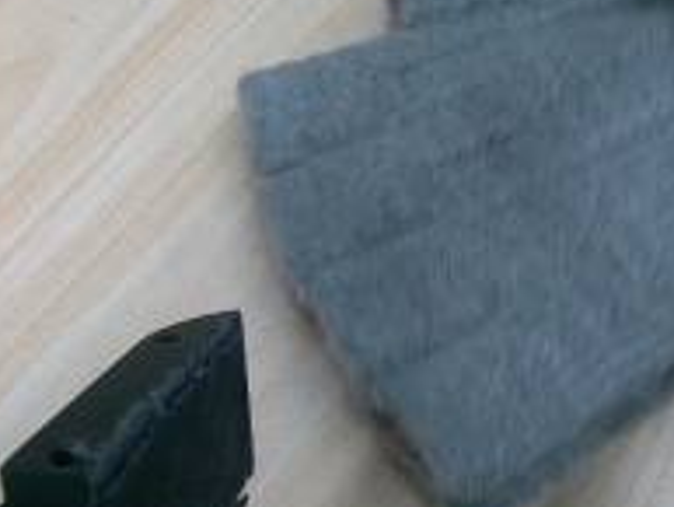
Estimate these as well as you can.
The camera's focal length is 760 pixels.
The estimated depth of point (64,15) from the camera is 19 centimeters.
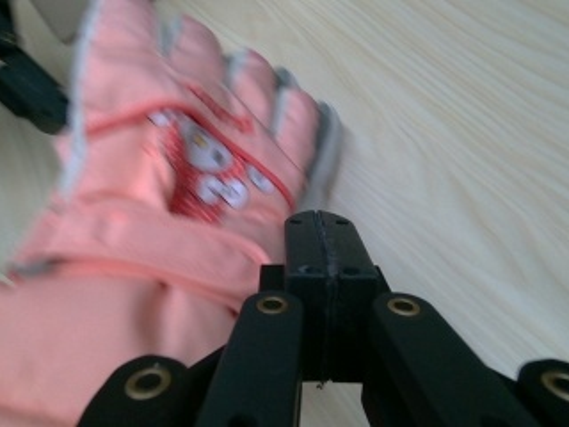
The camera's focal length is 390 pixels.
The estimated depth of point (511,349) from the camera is 18 centimeters.
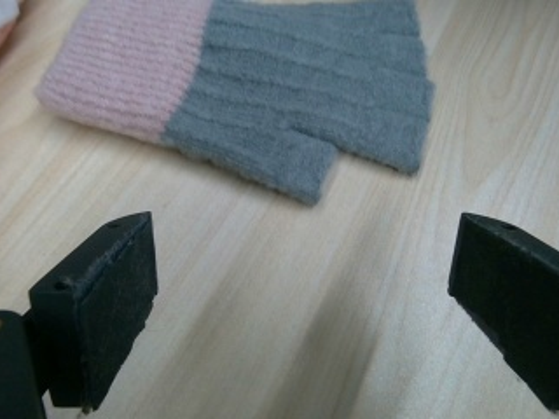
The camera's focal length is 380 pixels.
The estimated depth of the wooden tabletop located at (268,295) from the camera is 13 centimeters.
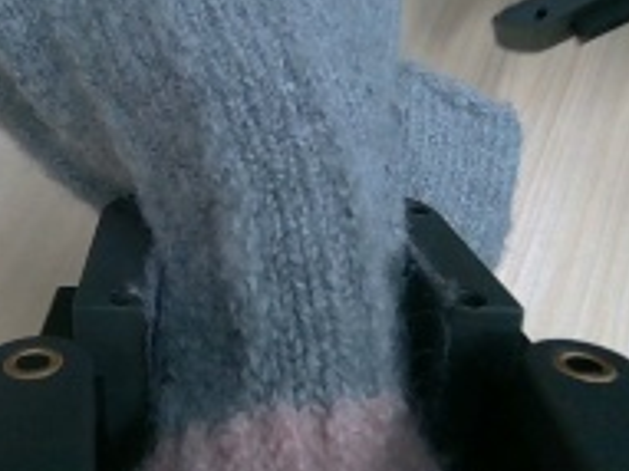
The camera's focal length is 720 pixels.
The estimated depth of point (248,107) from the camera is 8 centimeters.
